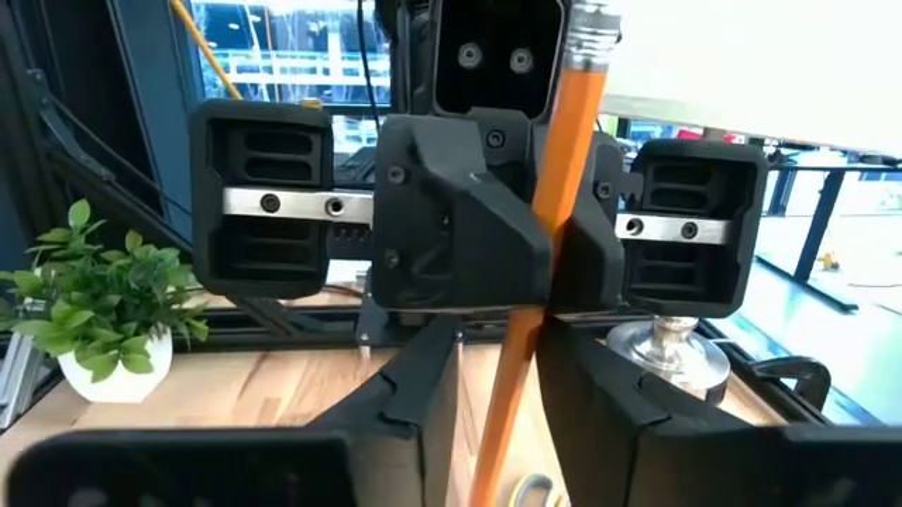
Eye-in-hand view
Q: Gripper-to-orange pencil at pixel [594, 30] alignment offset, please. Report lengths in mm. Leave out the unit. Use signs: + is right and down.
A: [13, -65]
